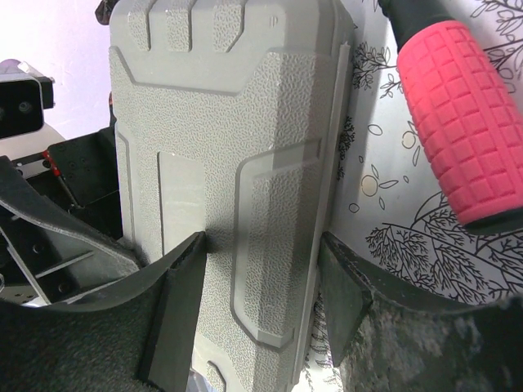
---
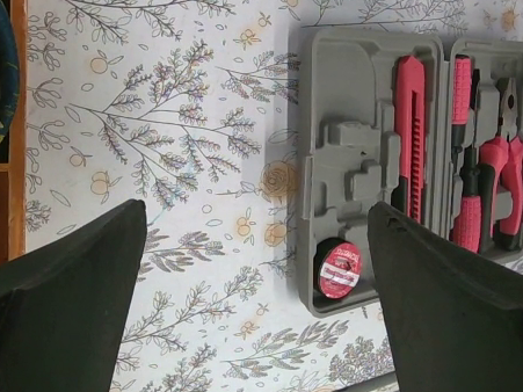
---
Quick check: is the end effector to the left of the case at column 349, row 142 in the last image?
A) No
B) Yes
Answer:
B
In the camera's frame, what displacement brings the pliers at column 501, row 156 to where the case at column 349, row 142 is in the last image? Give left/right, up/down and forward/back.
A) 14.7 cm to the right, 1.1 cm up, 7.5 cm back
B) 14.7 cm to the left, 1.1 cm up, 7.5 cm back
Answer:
B
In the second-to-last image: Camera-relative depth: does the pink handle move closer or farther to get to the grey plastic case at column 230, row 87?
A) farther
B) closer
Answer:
A
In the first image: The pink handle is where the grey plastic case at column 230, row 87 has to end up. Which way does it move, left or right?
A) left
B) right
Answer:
B
